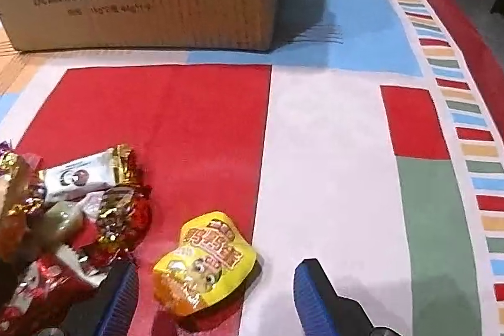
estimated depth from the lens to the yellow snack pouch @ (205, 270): 0.133 meters
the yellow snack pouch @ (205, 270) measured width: 0.029 meters
